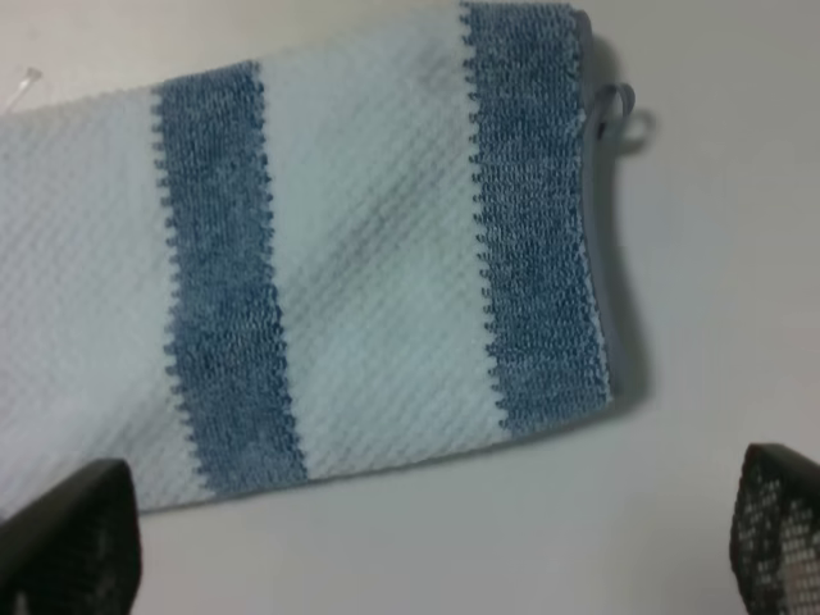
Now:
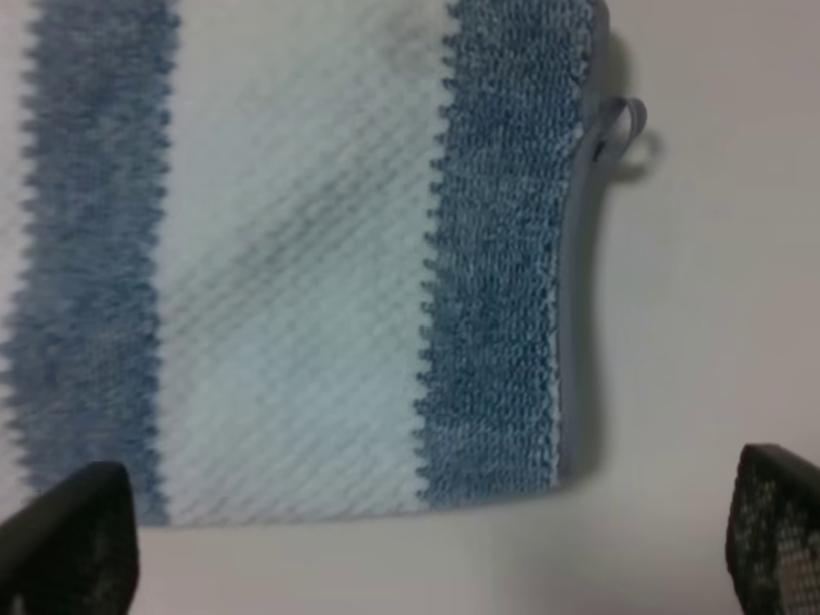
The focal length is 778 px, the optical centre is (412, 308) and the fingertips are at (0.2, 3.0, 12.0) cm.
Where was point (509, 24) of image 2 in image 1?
[512, 43]
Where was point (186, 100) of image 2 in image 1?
[277, 144]
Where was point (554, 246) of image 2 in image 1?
[577, 209]
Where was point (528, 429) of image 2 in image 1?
[580, 354]
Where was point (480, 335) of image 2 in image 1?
[530, 288]
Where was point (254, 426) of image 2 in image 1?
[363, 385]
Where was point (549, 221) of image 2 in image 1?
[570, 190]
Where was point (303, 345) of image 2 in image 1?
[391, 316]
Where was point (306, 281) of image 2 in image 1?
[387, 266]
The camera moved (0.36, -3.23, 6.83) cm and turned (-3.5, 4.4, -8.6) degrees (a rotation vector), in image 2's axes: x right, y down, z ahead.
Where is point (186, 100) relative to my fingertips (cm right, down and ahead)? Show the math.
Match in image 1: (277, 144)
Lens distortion: small
With the camera's turn undone = (277, 144) rotated by (3.5, -4.4, 8.6) degrees = (243, 67)
Disparity in x = 243 − 186 = 57 px
Pixels from centre = 243 − 412 = -169 px
Depth = (focal length × move right − pixels from centre × move ahead) / disparity = (778 × 0.36 − (-169) × 6.83) / 57 = (280.08 − (-1154.27)) / 57 = 1434.35 / 57 = 25.2 cm
Right of the camera = (x − centre x) × depth / focal length = (186 − 412) × 25.2 / 778 = -7.3 cm
Down from the camera = (y − centre y) × depth / focal length = (100 − 308) × 25.2 / 778 = -6.7 cm
Offset = (right, down, depth) − fingertips = (-7.3, -6.7, 25.2) − (0.2, 3.0, 12.0) = (-7.5, -9.7, 13.2) cm
Would closing now pinch that exact spot? no
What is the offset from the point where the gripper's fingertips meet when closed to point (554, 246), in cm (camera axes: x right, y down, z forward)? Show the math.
Match in image 1: (577, 209)
Lens distortion: small
With the camera's turn undone = (577, 209) rotated by (3.5, -4.4, 8.6) degrees = (533, 183)
Disparity in y = 183 − 246 = -63 px
Pixels from centre = 183 − 308 = -125 px
Depth = (focal length × move down − pixels from centre × move ahead) / disparity = (778 × (-3.23) − (-125) × 6.83) / (-63) = (-2512.94 − (-853.75)) / (-63) = -1659.19 / (-63) = 26.3 cm
Right of the camera = (x − centre x) × depth / focal length = (554 − 412) × 26.3 / 778 = 4.8 cm
Down from the camera = (y − centre y) × depth / focal length = (246 − 308) × 26.3 / 778 = -2.1 cm
Offset = (right, down, depth) − fingertips = (4.8, -2.1, 26.3) − (0.2, 3.0, 12.0) = (4.6, -5.1, 14.3) cm
Would closing now pinch that exact spot? no
